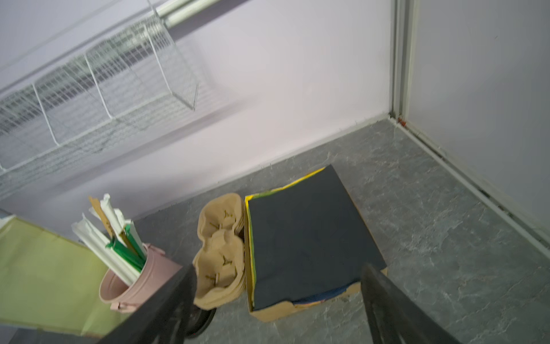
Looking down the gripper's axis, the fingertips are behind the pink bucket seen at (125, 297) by 5 in.
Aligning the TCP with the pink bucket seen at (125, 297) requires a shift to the left.
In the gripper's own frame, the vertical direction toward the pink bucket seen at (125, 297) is down.
